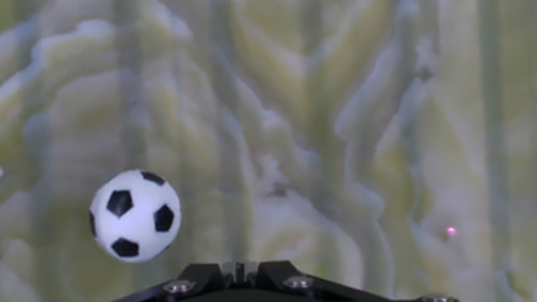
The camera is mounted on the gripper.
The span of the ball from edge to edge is 3.4 cm.
